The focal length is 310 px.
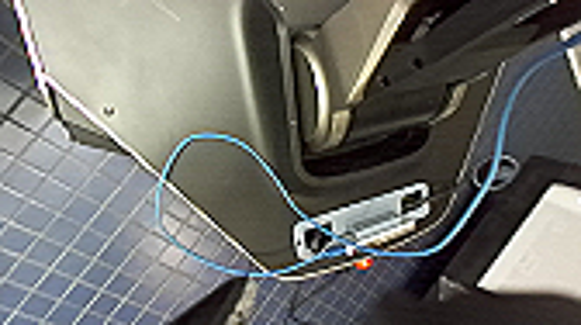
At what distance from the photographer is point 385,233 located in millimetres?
404

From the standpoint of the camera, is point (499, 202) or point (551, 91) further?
point (551, 91)

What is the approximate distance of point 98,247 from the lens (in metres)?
0.617

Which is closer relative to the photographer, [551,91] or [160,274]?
[160,274]

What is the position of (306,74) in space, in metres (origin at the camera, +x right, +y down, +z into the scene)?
(0.019, -0.093, 0.299)

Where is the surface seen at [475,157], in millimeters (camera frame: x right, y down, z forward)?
(577, -41, 941)

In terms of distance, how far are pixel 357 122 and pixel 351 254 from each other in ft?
0.602

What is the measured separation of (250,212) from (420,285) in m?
0.867

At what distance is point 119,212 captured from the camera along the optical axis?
2.017 ft

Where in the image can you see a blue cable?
(205,136)

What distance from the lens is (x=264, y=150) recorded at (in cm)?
35.4

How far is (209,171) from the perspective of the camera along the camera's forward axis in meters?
0.338

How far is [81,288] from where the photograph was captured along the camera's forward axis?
62.4cm

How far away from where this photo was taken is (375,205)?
42.8cm

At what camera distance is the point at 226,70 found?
32.9 centimetres

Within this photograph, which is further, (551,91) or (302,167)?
(551,91)

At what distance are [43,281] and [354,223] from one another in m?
0.605

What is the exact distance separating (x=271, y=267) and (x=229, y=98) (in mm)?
207
